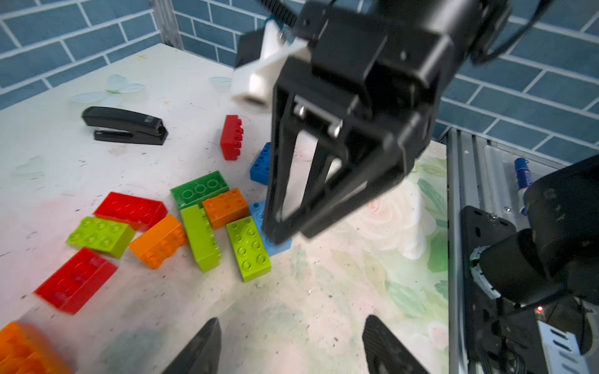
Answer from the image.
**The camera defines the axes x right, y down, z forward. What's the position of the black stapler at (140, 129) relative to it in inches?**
(-8.8, -3.8, 12.1)

